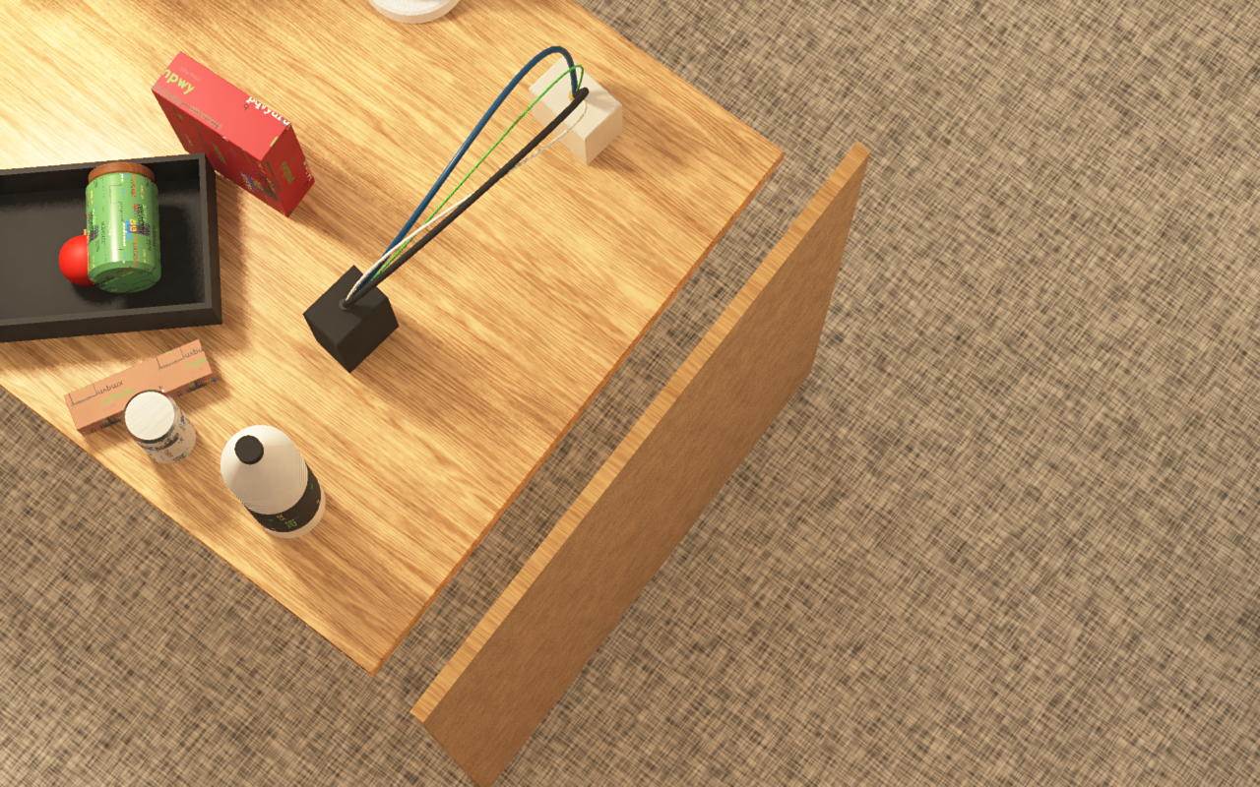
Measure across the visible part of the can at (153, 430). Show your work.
True span ≈ 6.4 cm
Edge pixels: (139, 444), (180, 407)
Apparent span = √((180 - 139)² + (444 - 407)²) = 55 px
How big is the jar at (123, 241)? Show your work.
True span ≈ 15.9 cm
Edge pixels: (121, 161), (125, 292)
Apparent span = √((125 - 121)² + (292 - 161)²) = 131 px
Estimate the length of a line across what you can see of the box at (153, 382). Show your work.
True span ≈ 17.9 cm
Edge pixels: (72, 416), (209, 359)
Apparent span = √((209 - 72)² + (416 - 359)²) = 148 px
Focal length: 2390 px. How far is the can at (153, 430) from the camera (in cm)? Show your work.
Distance = focal length · true span / apparent span = 2390 · 6.4 / 55 = 278.1 cm
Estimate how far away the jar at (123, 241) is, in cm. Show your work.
Distance = focal length · true span / apparent span = 2390 · 15.9 / 131 = 290.1 cm
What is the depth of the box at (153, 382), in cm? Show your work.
Distance = focal length · true span / apparent span = 2390 · 17.9 / 148 = 289.1 cm
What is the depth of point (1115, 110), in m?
4.001
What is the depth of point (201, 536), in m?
2.914
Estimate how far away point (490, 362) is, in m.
2.964
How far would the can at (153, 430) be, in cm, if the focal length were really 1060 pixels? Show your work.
Distance = focal length · true span / apparent span = 1060 · 6.4 / 55 = 123.3 cm
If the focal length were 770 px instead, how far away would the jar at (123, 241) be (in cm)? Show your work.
Distance = focal length · true span / apparent span = 770 · 15.9 / 131 = 93.5 cm
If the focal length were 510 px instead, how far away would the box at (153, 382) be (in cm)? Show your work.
Distance = focal length · true span / apparent span = 510 · 17.9 / 148 = 61.7 cm
